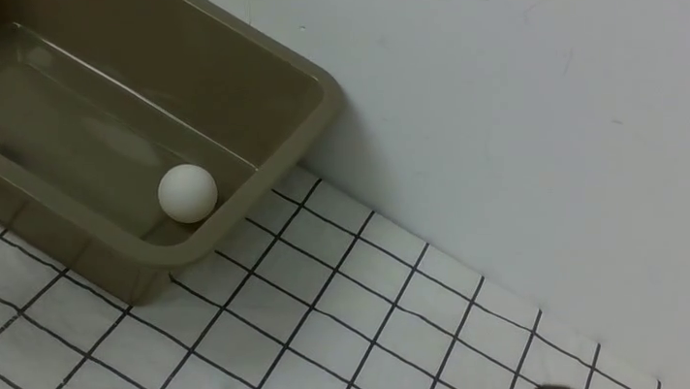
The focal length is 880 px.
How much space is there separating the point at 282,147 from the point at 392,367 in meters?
0.16

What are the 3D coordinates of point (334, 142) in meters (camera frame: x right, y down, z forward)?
(-0.008, -0.039, 0.662)

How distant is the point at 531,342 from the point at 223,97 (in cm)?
28.4

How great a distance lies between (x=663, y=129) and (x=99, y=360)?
1.203 feet

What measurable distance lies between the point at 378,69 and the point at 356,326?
177 mm

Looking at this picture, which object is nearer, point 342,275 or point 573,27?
point 573,27

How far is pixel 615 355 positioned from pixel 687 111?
20.7 cm

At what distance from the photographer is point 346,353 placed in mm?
579

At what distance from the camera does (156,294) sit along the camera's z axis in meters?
0.54

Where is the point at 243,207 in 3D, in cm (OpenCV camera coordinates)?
(-5.9, 0.7, 51.4)

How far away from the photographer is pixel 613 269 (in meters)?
0.61

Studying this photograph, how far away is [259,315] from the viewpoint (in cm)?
57.7

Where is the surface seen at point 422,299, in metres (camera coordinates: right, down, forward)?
(0.055, 0.075, 0.632)

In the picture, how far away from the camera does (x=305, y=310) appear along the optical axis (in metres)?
0.59

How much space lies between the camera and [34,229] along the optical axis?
540 mm

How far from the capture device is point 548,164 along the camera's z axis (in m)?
0.59

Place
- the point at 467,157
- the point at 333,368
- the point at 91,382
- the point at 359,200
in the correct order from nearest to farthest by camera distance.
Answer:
1. the point at 91,382
2. the point at 333,368
3. the point at 467,157
4. the point at 359,200

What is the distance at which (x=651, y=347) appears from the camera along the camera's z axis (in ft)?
2.10

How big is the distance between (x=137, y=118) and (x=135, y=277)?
184 mm

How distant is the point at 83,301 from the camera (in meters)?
0.54

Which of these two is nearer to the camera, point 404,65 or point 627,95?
point 627,95

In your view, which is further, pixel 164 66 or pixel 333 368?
pixel 164 66

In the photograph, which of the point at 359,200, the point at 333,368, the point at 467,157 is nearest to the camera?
the point at 333,368
